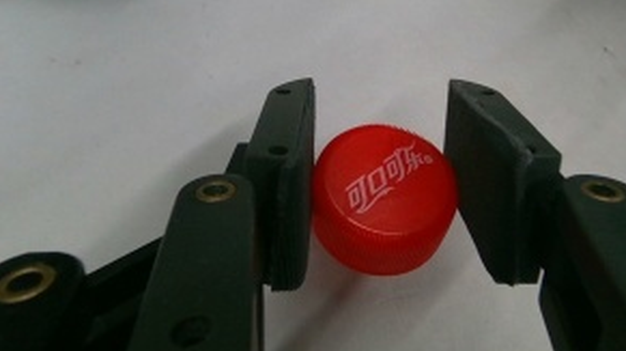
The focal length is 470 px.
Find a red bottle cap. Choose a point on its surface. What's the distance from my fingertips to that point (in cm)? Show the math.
Where the fingertips would meet: pixel (390, 124), depth ≈ 11.2 cm
Red bottle cap: pixel (383, 201), depth ≈ 8.7 cm
Forward = object depth − fingertip depth = 8.7 − 11.2 = -2.5 cm
Right of the fingertips ≈ -0.3 cm
Down from the fingertips ≈ 1.4 cm
Distance = √(forward² + right² + down²) = √((-2.5)² + (-0.3)² + 1.4²) = 2.9 cm
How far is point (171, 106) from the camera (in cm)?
12.1
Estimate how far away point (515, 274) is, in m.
0.080
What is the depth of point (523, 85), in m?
0.148
